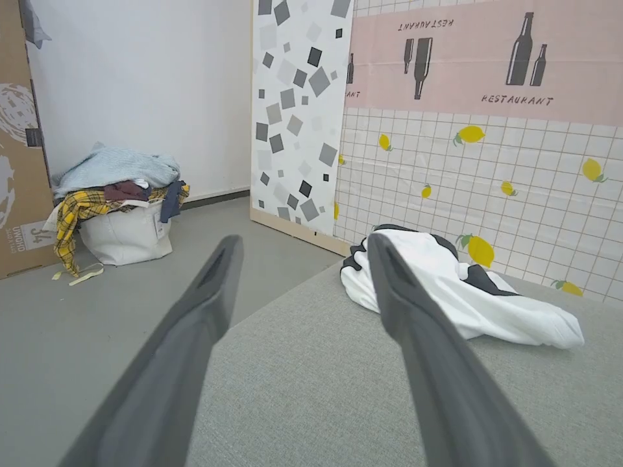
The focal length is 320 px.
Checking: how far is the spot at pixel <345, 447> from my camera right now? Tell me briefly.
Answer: 27.2 cm, roughly.
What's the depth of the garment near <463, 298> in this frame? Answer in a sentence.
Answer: I'd estimate 38.5 cm.
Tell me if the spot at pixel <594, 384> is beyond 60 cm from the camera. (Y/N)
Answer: N
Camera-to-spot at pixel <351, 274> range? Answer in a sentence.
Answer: It's 48.2 cm away.
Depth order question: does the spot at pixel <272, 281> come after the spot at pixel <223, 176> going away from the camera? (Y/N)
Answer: N
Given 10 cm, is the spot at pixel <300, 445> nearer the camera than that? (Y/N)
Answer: N
